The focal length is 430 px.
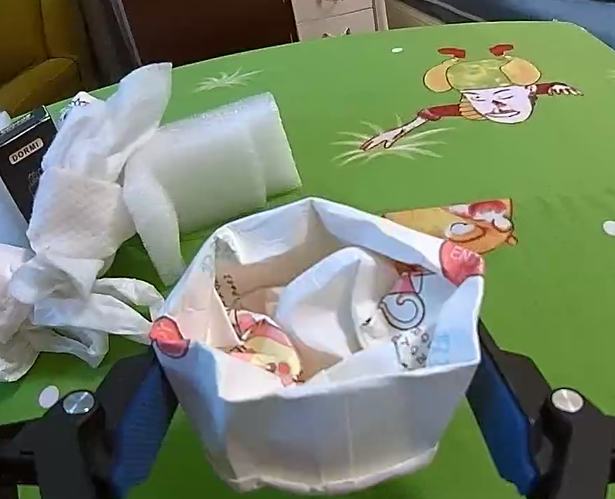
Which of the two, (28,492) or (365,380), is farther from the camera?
(28,492)

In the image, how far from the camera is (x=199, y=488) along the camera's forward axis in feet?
0.45

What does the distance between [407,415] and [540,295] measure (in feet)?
0.37

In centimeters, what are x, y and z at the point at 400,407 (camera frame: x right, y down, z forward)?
(1.8, 3.1, 8.0)

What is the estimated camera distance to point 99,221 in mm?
180

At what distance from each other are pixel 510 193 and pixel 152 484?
21.3cm

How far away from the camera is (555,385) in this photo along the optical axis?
134mm

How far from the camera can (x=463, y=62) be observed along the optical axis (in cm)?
33.0

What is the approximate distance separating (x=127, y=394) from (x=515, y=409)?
7.6 cm

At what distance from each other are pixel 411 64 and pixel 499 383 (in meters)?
0.32

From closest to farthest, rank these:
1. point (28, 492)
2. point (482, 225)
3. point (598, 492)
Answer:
point (598, 492) → point (28, 492) → point (482, 225)

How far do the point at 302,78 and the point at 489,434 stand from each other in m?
0.34

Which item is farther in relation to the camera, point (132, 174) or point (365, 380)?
point (132, 174)

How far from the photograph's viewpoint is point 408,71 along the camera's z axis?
332mm

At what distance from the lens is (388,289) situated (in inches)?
4.10

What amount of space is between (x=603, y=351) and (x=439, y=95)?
0.723 feet

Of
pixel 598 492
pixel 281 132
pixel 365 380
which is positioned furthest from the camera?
pixel 281 132

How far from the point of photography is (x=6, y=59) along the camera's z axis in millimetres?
1156

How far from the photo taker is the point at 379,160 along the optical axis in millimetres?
250

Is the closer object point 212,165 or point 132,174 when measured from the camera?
point 132,174

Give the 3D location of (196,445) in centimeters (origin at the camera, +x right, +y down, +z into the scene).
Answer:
(-4.2, 7.4, 14.8)

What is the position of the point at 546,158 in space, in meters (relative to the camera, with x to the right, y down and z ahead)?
(0.140, -0.051, 0.222)

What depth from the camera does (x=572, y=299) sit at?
15.6cm
